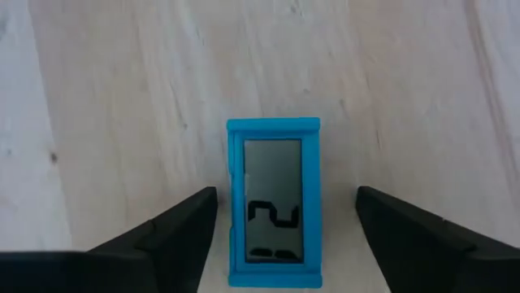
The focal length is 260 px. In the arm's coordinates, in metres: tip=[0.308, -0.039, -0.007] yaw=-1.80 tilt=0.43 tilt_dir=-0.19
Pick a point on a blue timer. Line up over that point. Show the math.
Blue timer: pixel (274, 202)
Where the gripper would land: (286, 195)
Error right in the image ≈ -0.005 m
Error up in the image ≈ -0.001 m
Image right, in the arm's axes = (cos(yaw), sin(yaw)) = (cos(-1.80), sin(-1.80)) = (-0.227, -0.974)
Image up, in the arm's axes = (-sin(yaw), cos(yaw)) = (0.974, -0.227)
Move = error right * image right + error up * image up = -0.005 * (-0.227, -0.974) + (-0.001) * (0.974, -0.227) = (0.000, 0.005) m
New position = tip + move = (0.308, -0.039) + (0.000, 0.005) = (0.308, -0.034) m
Distance to move = sqrt(0.000^2 + 0.005^2) = 0.005 m
Lined up before moving (within 0.02 m)? 0.005 < 0.02, so yes
